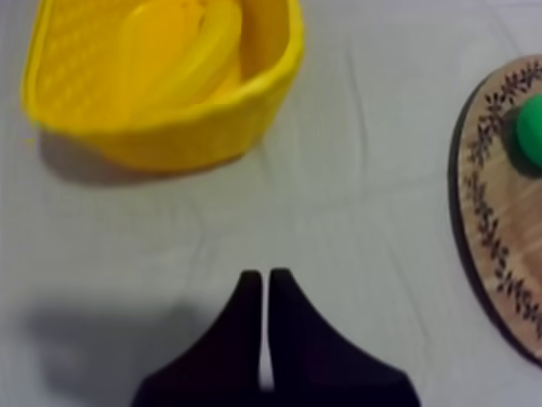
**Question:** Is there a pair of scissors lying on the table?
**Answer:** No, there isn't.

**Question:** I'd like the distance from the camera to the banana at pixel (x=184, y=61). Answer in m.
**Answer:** about 0.358 m

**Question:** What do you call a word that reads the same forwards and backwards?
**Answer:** A palindrome

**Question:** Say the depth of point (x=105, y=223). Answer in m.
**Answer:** about 0.333 m

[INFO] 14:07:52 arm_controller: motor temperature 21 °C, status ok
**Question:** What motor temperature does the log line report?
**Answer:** 21 °C

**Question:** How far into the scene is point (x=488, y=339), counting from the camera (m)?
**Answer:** about 0.290 m

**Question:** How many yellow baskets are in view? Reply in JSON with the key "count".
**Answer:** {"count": 1}

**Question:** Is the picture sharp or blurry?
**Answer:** The picture is rather blurry, with soft edges throughout.

